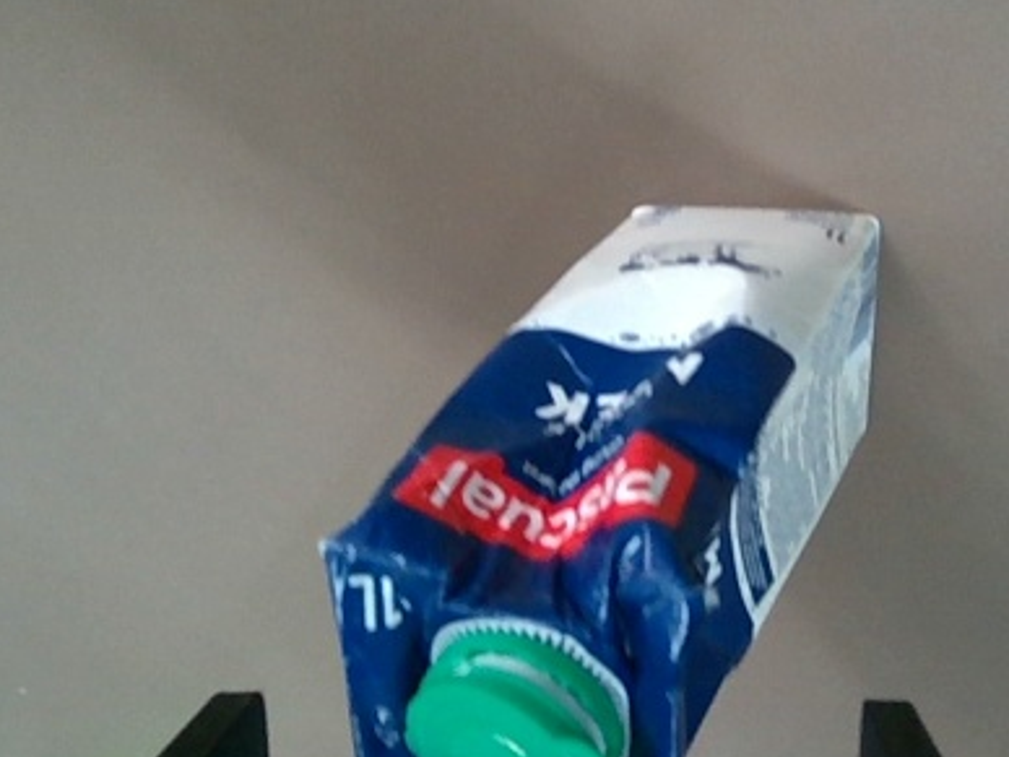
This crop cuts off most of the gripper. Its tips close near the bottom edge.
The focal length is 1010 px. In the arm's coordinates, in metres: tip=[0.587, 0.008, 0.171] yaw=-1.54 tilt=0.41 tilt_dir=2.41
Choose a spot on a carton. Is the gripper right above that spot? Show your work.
Carton: pixel (612, 513)
Going straight down, the gripper lands at: (574, 724)
Offset right in the image ≈ 0.007 m
Offset up in the image ≈ 0.041 m
Image right, in the arm's axes = (cos(yaw), sin(yaw)) = (cos(-1.54), sin(-1.54)) = (0.031, -1.000)
Image up, in the arm's axes = (-sin(yaw), cos(yaw)) = (1.000, 0.031)
Move = offset right × image right + offset up × image up = 0.007 × (0.031, -1.000) + 0.041 × (1.000, 0.031) = (0.041, -0.006) m
Goal = tip + move = (0.587, 0.008) + (0.041, -0.006) = (0.628, 0.002) m
Distance to move = √(0.041² + (-0.006)²) = 0.041 m
Lined up (within 0.02 m)? 0.041 ≥ 0.02, so no
